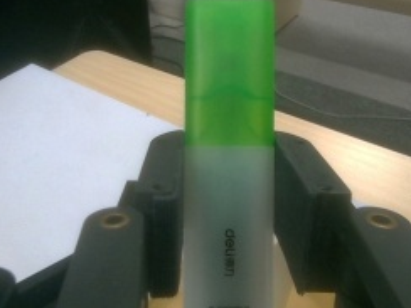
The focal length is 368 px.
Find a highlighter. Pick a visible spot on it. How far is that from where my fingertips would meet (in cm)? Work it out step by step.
Where the fingertips would meet: pixel (224, 157), depth ≈ 11.2 cm
Highlighter: pixel (229, 68), depth ≈ 7.9 cm
Forward = object depth − fingertip depth = 7.9 − 11.2 = -3.3 cm
Right of the fingertips ≈ -0.1 cm
Down from the fingertips ≈ -2.1 cm
Straight-line distance = √(forward² + right² + down²) = √((-3.3)² + (-0.1)² + (-2.1)²) = 3.9 cm
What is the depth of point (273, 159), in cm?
8.8
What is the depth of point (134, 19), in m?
1.395
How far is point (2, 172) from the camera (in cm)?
32.4
